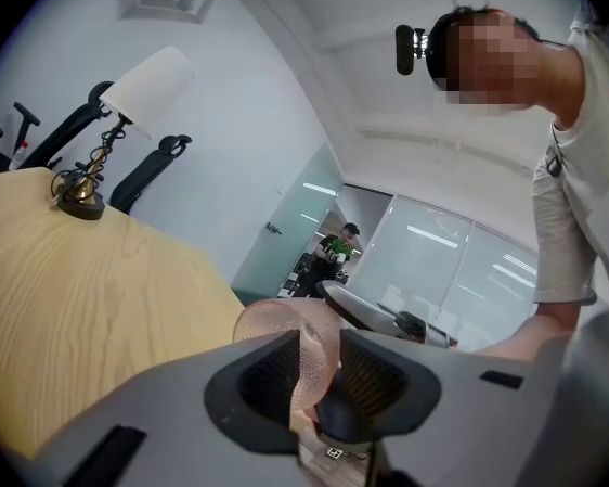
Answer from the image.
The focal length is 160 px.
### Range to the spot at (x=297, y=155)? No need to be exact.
Depth: 71 inches.

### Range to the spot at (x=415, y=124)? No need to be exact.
Depth: 71 inches.

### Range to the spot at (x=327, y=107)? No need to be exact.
Depth: 76 inches.

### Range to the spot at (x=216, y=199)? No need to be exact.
Depth: 54 inches.

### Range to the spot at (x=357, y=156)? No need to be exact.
Depth: 103 inches.

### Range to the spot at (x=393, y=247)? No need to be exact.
Depth: 72 inches.

